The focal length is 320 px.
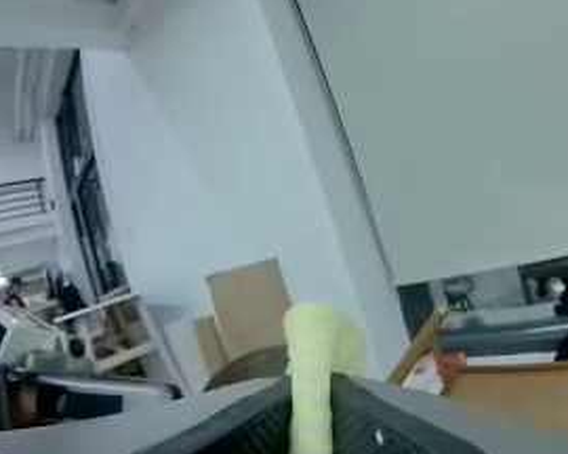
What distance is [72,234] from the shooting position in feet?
18.580

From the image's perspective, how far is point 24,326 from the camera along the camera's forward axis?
23.9cm

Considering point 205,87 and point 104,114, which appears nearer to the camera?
point 205,87

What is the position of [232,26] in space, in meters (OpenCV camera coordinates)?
(-0.229, -0.843, 1.206)

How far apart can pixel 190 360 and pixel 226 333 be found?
14.33 inches

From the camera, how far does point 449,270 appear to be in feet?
3.260

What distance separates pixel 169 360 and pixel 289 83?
1.628 meters

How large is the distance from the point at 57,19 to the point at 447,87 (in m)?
2.219

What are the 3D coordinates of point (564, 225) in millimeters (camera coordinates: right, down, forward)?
(794, -1, 709)

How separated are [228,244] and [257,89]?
0.733 metres

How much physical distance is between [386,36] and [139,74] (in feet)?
5.408

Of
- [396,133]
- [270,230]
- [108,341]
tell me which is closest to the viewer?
[396,133]

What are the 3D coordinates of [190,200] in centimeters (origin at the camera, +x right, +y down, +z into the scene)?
(-51.0, -14.2, 170.6)

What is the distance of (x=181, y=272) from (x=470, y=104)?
5.813 feet

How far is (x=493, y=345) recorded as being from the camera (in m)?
1.000

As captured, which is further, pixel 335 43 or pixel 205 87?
pixel 205 87

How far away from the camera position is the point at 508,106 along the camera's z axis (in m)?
0.763

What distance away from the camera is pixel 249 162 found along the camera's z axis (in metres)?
1.293

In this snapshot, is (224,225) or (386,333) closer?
(386,333)

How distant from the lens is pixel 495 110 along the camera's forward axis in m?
0.792

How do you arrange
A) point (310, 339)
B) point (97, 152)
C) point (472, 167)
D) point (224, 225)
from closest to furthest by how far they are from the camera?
point (310, 339), point (472, 167), point (224, 225), point (97, 152)

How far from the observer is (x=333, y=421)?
0.092 metres

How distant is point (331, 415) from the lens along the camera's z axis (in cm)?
9.2
